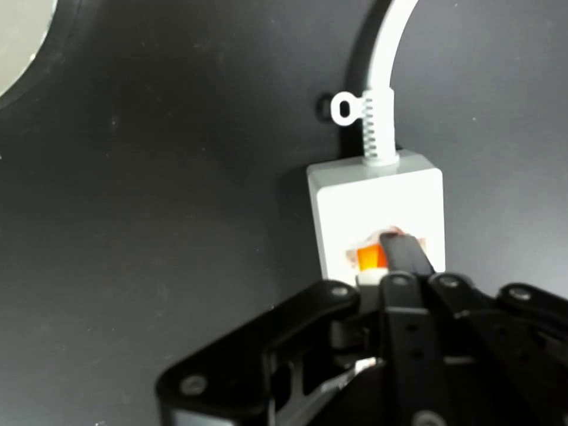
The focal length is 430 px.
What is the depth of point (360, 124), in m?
0.191
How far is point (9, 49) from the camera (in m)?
0.146
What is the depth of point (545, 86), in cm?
19.8
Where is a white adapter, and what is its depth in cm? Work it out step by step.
Position in the image: (371, 200)
Endpoints: (315, 226), (442, 207)
Span in pixels = √((442 - 315)² + (226 - 207)²) = 128 px
Physical span ≈ 5.1 cm
Distance from the camera = focal length × physical span / span in pixels = 430 × 5.1 / 128 = 17.1 cm
